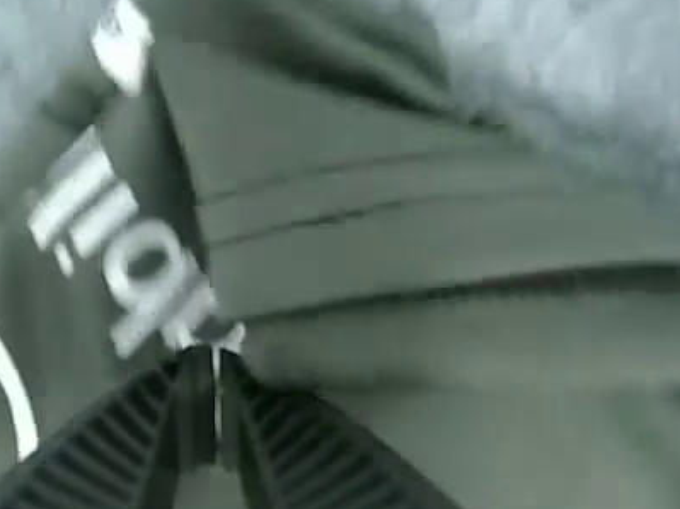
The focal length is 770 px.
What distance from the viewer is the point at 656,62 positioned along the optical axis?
141 millimetres

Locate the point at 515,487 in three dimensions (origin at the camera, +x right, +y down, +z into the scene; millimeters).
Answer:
(30, 40, 138)

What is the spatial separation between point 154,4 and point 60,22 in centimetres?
2.1

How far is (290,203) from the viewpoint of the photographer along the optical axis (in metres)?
0.12

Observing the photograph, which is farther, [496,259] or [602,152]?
[602,152]

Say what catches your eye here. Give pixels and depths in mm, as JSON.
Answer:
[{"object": "olive shirt", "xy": [488, 283], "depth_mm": 122}]

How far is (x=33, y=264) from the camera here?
12.9 centimetres

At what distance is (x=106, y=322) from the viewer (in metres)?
0.13

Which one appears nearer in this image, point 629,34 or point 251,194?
point 251,194

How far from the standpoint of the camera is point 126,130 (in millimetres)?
128

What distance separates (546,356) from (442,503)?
0.04m

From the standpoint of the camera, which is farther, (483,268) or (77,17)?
(77,17)

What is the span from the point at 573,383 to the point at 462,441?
0.069ft

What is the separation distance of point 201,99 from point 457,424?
70 mm

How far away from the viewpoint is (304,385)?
125 mm

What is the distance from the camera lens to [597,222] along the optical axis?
4.67 inches

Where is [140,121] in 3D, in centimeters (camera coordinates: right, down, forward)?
(-3.4, -2.3, 12.8)

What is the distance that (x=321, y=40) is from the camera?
0.417ft
